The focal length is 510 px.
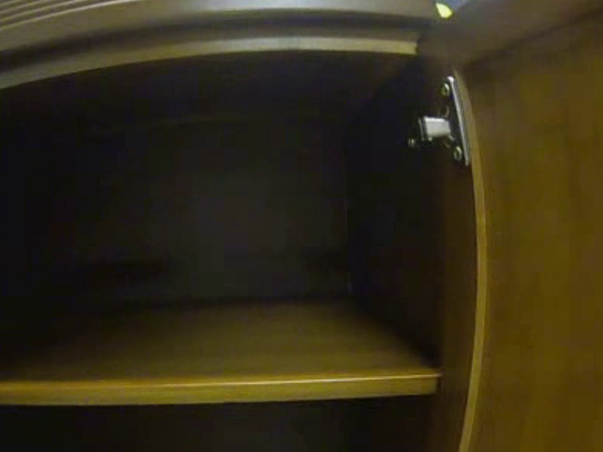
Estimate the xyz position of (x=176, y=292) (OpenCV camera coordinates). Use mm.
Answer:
(-149, 89, 574)

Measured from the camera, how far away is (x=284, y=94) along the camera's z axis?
429 millimetres

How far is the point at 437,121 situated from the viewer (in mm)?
262

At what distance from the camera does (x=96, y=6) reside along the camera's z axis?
25.1cm

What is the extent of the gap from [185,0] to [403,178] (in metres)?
0.197

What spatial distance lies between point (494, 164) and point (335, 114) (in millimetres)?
344

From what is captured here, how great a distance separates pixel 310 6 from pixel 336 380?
0.249 meters

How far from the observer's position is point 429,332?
0.311 meters

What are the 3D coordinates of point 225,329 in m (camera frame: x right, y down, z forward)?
(-0.066, 0.103, 0.423)

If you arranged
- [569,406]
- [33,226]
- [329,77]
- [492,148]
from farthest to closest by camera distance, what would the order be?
[33,226], [329,77], [492,148], [569,406]

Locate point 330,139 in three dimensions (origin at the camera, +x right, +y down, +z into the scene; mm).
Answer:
(40, -120, 600)

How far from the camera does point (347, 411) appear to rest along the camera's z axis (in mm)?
599

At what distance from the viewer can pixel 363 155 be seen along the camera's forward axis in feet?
1.601

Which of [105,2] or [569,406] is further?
[105,2]

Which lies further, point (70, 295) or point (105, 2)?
point (70, 295)

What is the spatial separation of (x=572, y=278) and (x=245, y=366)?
0.218 meters

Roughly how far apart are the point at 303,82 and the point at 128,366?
27.4 cm

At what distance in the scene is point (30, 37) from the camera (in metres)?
0.244

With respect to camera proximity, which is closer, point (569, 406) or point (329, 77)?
point (569, 406)

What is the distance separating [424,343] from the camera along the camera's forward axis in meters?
0.318

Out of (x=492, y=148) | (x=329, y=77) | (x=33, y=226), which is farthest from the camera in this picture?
(x=33, y=226)

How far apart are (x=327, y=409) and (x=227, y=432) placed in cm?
13.9

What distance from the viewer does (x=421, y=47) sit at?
0.275 metres
